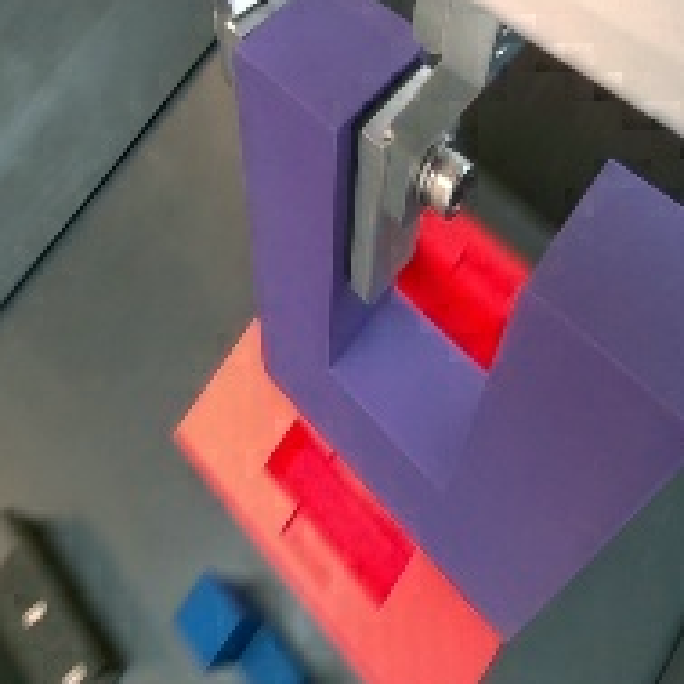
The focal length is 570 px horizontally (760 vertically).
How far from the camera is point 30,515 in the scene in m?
0.445

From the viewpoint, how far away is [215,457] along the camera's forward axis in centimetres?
39.1

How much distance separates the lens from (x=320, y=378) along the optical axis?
0.164 meters

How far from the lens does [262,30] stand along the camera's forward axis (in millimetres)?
119

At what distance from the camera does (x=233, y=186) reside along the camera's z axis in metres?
0.512

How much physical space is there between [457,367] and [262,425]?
0.252 metres

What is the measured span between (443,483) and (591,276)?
0.065m

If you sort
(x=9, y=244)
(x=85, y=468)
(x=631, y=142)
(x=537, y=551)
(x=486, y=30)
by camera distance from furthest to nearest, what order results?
(x=9, y=244) → (x=85, y=468) → (x=631, y=142) → (x=537, y=551) → (x=486, y=30)

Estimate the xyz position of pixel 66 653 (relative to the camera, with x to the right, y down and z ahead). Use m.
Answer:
(-0.207, 0.176, 0.408)

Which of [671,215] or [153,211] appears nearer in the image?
[671,215]

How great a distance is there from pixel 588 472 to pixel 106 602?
1.353 feet

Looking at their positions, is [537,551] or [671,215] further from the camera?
[537,551]

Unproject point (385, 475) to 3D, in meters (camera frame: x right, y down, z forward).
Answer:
(0.012, 0.029, 0.165)

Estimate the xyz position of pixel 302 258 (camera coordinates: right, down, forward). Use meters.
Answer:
(-0.010, -0.015, 0.137)

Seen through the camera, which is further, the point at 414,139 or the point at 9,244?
the point at 9,244

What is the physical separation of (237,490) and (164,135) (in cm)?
29.0

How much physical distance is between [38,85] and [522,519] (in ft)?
1.708

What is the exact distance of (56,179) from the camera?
1.649 ft

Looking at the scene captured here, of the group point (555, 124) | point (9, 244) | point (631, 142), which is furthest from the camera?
point (9, 244)

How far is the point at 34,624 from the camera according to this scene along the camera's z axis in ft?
1.360

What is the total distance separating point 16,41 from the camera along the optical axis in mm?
475

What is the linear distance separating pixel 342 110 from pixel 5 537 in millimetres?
459

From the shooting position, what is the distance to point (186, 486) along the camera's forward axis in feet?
1.450
